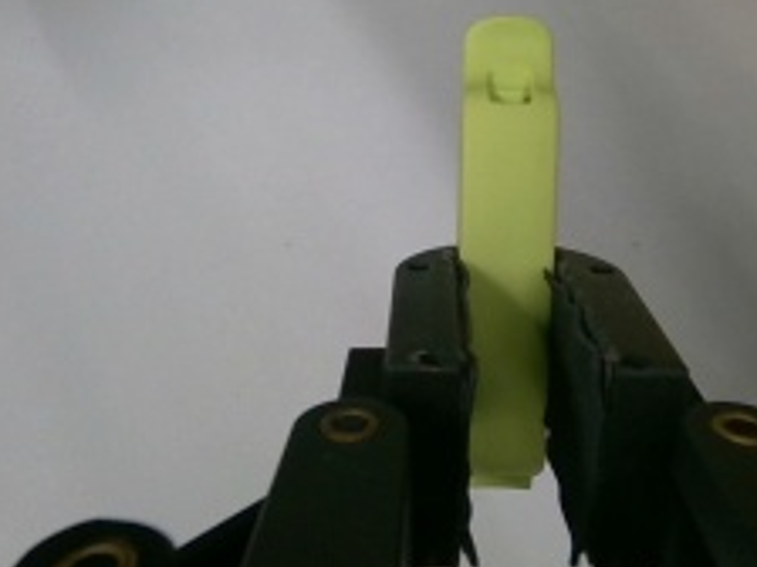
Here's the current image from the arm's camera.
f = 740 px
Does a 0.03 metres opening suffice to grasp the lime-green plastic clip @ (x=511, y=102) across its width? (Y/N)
Y

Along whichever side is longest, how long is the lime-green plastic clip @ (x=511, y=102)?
Probably 2.3 inches.

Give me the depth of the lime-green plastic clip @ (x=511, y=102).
3.4 inches or so.

